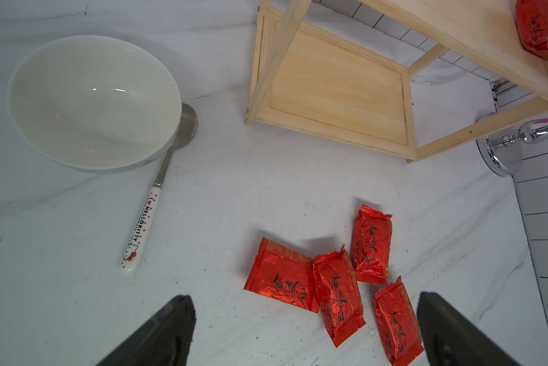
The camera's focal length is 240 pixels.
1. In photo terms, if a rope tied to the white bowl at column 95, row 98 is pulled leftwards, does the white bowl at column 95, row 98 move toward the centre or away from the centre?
away from the centre
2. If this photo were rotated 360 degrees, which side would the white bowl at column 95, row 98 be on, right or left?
left
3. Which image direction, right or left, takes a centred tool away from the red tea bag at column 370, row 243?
left
